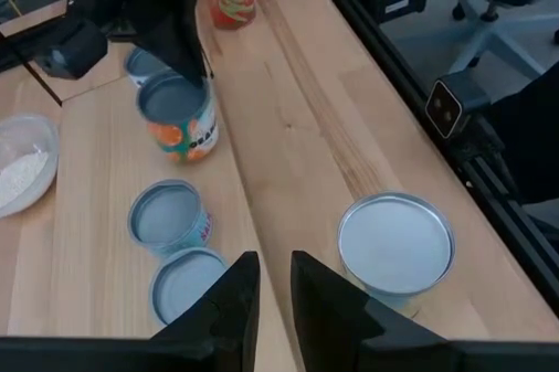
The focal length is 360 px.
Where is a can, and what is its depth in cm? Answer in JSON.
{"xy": [176, 104], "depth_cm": 32.4}
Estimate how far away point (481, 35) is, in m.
1.294
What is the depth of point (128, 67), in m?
0.369
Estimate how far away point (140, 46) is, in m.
0.272
